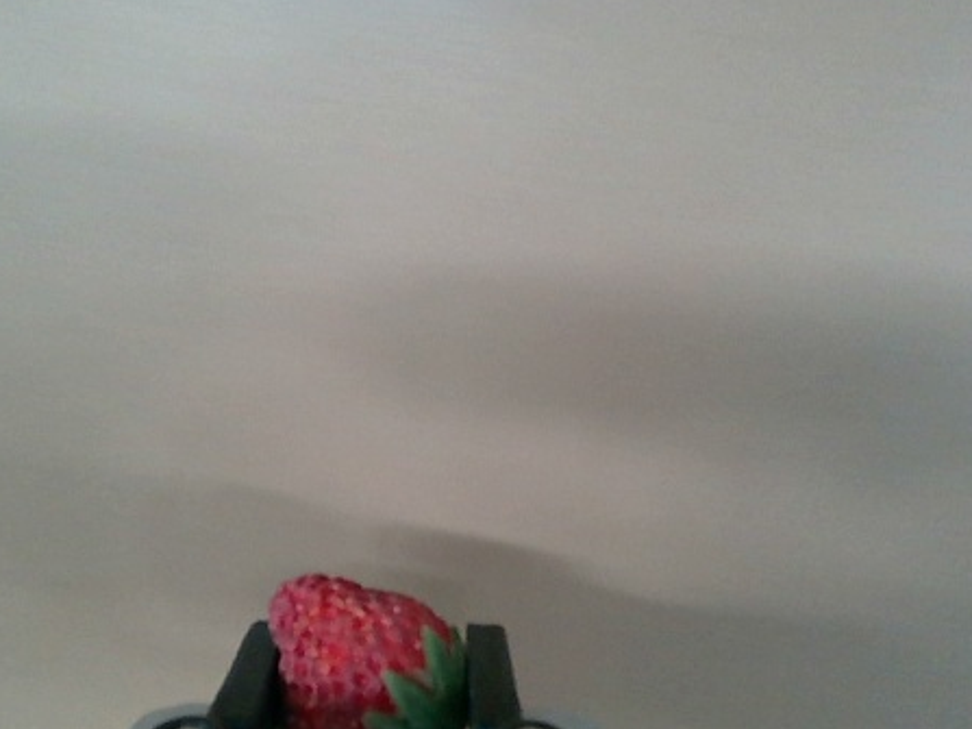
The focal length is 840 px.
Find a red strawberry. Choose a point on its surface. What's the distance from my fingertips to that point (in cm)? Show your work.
Where the fingertips would meet: pixel (382, 673), depth ≈ 16.4 cm
Red strawberry: pixel (372, 666), depth ≈ 13.0 cm
Ahead = object depth - fingertip depth = 13.0 - 16.4 = -3.4 cm
Right of the fingertips ≈ 0.1 cm
Down from the fingertips ≈ -1.3 cm
Straight-line distance = sqrt(ahead^2 + right^2 + down^2) = sqrt((-3.4)^2 + 0.1^2 + (-1.3)^2) = 3.6 cm
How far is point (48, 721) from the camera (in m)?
0.22
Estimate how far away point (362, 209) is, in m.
0.17
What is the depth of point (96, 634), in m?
0.21
